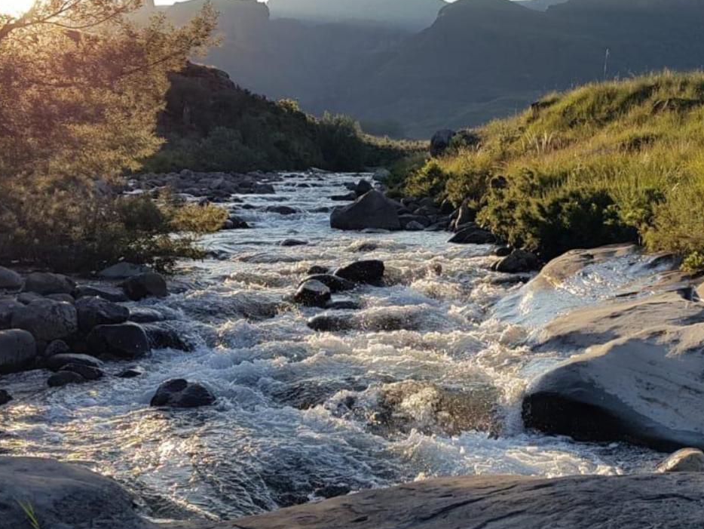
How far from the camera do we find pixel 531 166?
17.0m

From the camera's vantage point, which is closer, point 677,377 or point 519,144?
point 677,377

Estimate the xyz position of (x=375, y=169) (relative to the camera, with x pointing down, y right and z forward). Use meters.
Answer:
(-5.17, 1.33, 45.62)

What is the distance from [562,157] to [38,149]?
32.7 ft

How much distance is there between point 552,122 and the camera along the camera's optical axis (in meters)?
23.4

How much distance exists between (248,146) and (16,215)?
30.8 m

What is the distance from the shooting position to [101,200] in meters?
13.9

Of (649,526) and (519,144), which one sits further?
(519,144)

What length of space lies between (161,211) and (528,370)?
862cm

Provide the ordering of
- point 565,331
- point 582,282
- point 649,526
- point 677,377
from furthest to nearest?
point 582,282, point 565,331, point 677,377, point 649,526

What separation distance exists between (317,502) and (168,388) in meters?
3.55

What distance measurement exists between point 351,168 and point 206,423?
1619 inches

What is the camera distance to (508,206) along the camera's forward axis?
1469 centimetres

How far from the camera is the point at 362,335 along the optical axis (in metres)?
9.54

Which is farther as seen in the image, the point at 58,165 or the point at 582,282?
the point at 58,165

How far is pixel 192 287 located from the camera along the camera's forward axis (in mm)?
12010

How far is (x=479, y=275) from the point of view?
12235mm

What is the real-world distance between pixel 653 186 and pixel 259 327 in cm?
607

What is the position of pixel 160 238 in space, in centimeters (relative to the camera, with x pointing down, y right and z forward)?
(-41, -301, 1369)

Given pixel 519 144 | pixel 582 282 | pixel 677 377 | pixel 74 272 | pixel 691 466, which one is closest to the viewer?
pixel 691 466

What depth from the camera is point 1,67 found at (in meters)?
13.8

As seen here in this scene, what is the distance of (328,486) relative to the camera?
576 cm

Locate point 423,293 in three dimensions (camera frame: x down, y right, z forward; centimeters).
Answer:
(40, 99, 1148)
